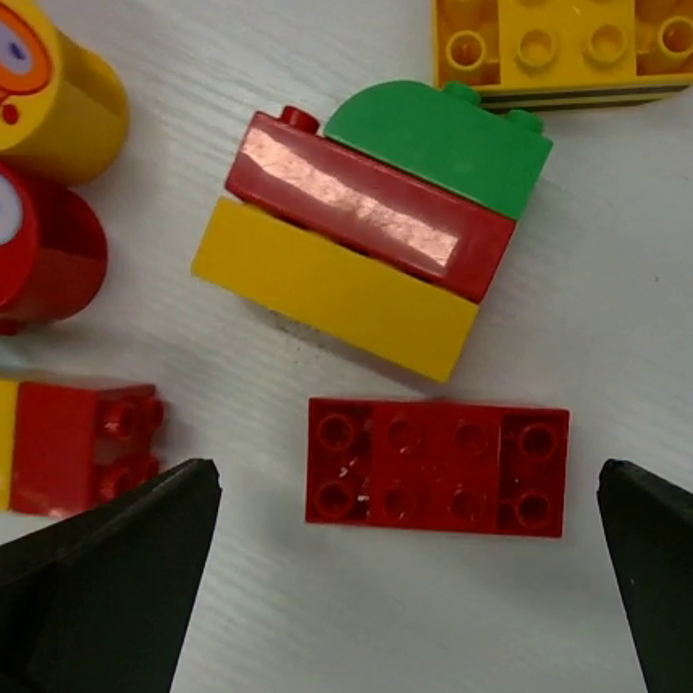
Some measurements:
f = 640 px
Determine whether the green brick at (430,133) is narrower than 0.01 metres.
No
